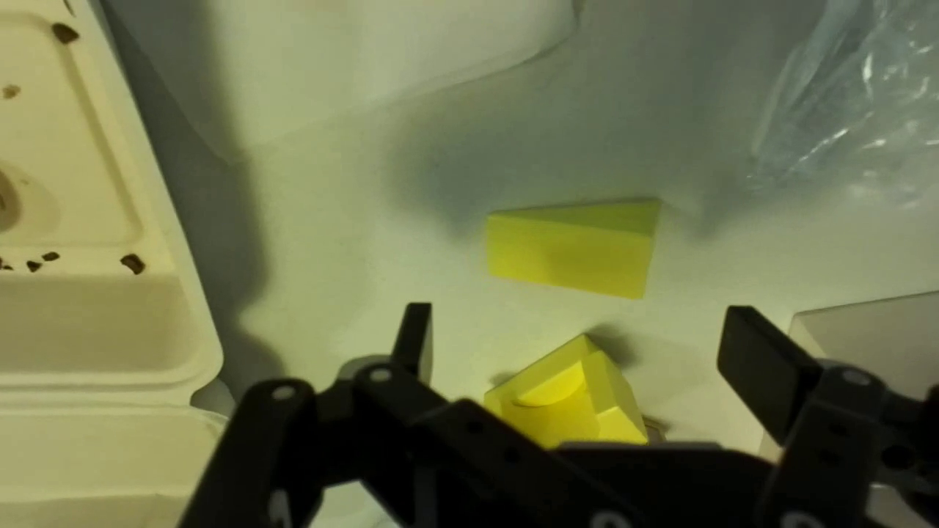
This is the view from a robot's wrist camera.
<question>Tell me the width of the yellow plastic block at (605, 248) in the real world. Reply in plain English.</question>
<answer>Best guess: 1.2 inches.</answer>
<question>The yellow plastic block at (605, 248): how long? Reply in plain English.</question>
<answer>2.3 inches or so.</answer>
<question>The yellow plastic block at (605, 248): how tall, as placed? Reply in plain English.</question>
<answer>It stands 0.9 inches high.</answer>
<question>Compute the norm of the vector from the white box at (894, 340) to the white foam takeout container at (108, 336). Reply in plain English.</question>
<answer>Roughly 12.1 inches.</answer>
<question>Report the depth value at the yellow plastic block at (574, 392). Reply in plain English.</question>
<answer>Approximately 9.4 inches.</answer>
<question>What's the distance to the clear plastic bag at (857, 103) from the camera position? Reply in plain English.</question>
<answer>The depth is 6.9 inches.</answer>
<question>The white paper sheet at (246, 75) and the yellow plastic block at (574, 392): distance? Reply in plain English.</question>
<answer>7.0 inches or so.</answer>
